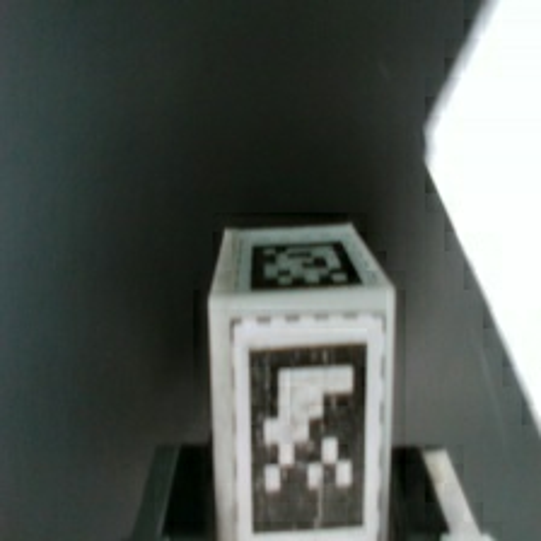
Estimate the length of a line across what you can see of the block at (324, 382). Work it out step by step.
Real span ~ 2.8 cm
Endpoints: (211, 382), (390, 382)
Span in pixels = 390 - 211 = 179 px
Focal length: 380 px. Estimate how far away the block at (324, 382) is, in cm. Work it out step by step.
Distance from the camera = focal length * real span / span in pixels = 380 * 2.8 / 179 = 5.9 cm
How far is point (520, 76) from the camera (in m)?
0.099
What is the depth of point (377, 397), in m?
0.061
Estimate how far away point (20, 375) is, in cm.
8.9
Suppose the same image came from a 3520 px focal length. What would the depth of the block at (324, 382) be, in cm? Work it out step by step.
Distance from the camera = focal length * real span / span in pixels = 3520 * 2.8 / 179 = 55.1 cm
